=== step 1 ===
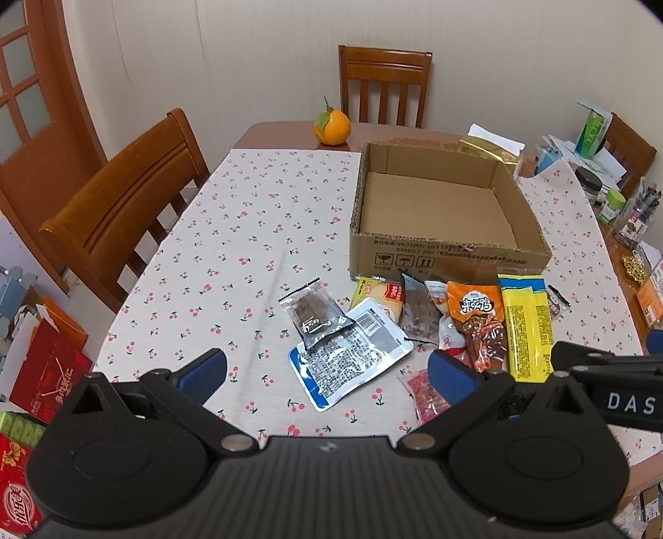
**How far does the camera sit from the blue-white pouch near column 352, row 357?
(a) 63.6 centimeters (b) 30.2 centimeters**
(b) 30.2 centimeters

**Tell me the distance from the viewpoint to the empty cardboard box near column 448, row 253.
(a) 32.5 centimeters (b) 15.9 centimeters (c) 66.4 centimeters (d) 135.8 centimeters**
(a) 32.5 centimeters

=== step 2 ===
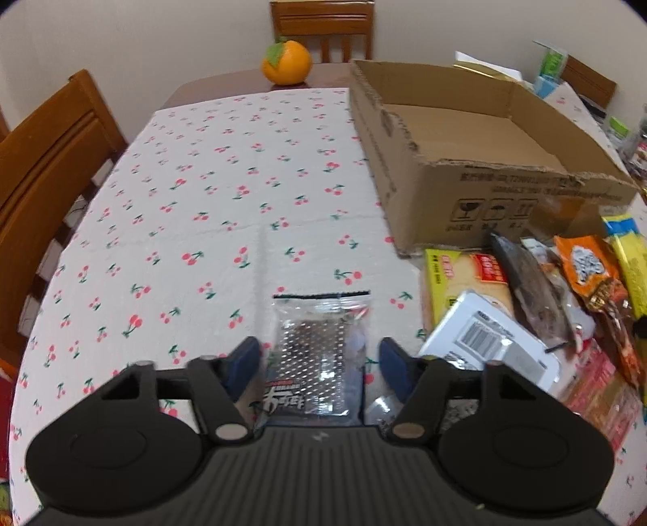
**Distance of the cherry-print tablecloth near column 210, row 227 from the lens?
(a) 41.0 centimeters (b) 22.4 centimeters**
(b) 22.4 centimeters

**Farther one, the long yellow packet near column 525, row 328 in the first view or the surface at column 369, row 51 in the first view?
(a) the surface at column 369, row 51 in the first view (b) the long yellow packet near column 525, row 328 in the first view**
(a) the surface at column 369, row 51 in the first view

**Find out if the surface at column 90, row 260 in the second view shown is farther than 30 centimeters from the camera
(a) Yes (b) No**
(b) No

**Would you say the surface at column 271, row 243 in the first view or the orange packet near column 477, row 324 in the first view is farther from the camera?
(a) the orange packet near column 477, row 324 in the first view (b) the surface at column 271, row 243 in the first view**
(b) the surface at column 271, row 243 in the first view

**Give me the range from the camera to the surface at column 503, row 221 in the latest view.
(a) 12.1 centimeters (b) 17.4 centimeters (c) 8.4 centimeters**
(b) 17.4 centimeters

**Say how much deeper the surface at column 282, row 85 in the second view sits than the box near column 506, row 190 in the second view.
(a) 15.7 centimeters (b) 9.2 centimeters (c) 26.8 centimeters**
(c) 26.8 centimeters

